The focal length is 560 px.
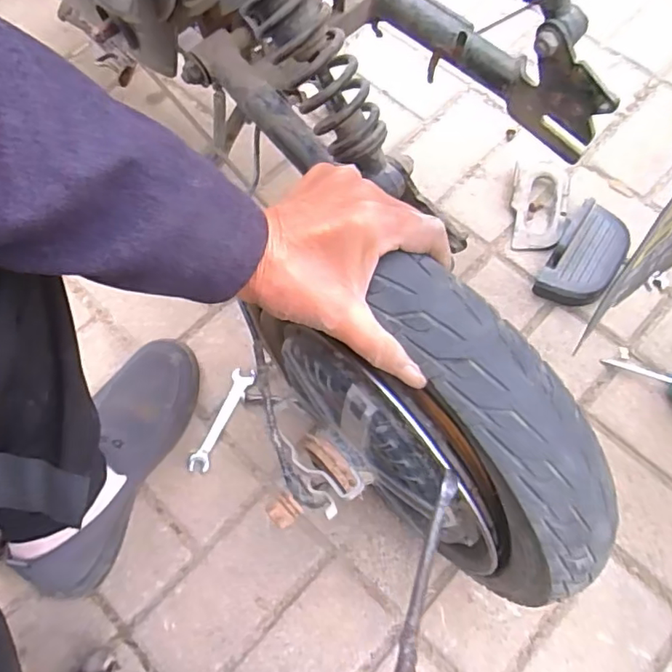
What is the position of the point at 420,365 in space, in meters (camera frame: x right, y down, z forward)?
(0.046, 0.016, 0.306)

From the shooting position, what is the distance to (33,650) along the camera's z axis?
0.567 meters

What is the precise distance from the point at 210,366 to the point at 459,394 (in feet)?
1.449

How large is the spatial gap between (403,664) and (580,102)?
1.451 ft

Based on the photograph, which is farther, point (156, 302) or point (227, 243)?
point (156, 302)

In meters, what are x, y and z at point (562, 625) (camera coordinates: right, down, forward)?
(0.226, 0.288, 0.562)

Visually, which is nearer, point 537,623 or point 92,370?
point 537,623

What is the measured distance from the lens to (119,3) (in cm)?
51.8

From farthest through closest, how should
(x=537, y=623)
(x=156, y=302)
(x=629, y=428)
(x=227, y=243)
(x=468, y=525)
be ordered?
1. (x=156, y=302)
2. (x=629, y=428)
3. (x=537, y=623)
4. (x=468, y=525)
5. (x=227, y=243)

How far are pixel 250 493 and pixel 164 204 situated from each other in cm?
42.6

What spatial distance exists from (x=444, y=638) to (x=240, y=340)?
0.397m

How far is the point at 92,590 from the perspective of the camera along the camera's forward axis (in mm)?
574

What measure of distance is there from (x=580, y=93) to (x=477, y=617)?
49.7cm

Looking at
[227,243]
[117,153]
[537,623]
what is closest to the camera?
[117,153]

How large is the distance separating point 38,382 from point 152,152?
0.770ft

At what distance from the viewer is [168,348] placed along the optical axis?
0.649 meters

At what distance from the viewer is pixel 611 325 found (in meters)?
0.689

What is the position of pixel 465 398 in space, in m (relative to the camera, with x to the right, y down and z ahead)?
(0.069, 0.033, 0.300)

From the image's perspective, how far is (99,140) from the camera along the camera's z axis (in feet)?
0.850

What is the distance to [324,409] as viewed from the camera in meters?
0.450

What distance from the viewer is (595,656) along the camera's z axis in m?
0.553

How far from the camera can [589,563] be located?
0.340 metres

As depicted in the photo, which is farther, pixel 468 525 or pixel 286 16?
pixel 468 525
